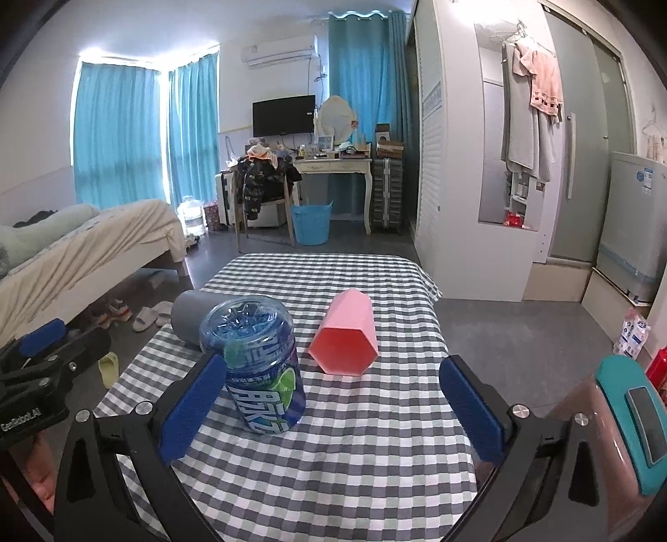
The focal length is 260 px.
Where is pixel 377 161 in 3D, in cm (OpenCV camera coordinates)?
(38.4, -103.9, 207.5)

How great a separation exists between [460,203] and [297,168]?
5.193 feet

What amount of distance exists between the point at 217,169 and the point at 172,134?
1019mm

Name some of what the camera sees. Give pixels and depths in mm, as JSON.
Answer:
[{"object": "jar", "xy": [257, 367], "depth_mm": 154}, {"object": "checked desk", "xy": [367, 437], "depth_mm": 185}, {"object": "pink hexagonal cup", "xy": [348, 334], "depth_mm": 234}]

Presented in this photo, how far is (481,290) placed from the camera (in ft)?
4.096

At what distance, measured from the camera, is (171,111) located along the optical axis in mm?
2494

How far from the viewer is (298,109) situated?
2256mm

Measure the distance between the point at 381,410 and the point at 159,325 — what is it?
4.260 ft

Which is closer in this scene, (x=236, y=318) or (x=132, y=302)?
(x=236, y=318)

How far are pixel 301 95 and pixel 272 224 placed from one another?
1473 millimetres

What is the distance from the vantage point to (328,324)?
240 mm

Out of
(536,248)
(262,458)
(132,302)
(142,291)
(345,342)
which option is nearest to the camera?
(262,458)

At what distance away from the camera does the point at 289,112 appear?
2.287 meters

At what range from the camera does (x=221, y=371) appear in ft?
0.328

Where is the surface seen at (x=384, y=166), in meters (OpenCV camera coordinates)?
(0.447, -0.993, 2.067)

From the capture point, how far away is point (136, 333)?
1.034 metres

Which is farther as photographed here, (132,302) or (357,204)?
(357,204)

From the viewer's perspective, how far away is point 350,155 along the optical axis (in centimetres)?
213.3
